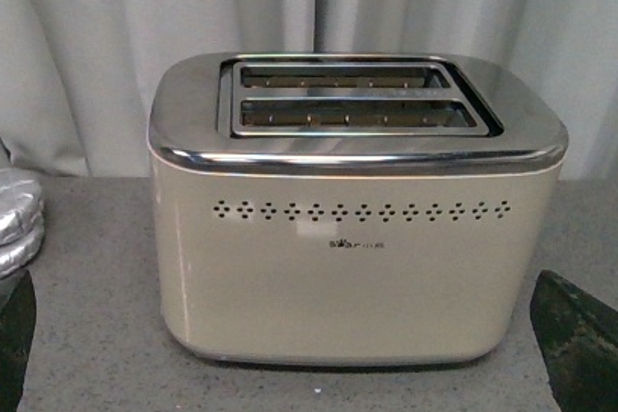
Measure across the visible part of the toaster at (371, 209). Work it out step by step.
Actual size ≈ 23.1 cm
Opposite edges: (155, 209), (546, 209)
Apparent size = 546 − 155 = 391 px
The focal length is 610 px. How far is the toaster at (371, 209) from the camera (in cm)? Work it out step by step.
Depth = focal length × actual size ÷ apparent size = 610 × 23.1 ÷ 391 = 36.0 cm
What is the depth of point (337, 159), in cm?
32.3
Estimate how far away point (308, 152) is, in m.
0.328
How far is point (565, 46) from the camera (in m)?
0.578
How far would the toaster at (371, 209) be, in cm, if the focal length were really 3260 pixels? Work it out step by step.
Depth = focal length × actual size ÷ apparent size = 3260 × 23.1 ÷ 391 = 192.6 cm
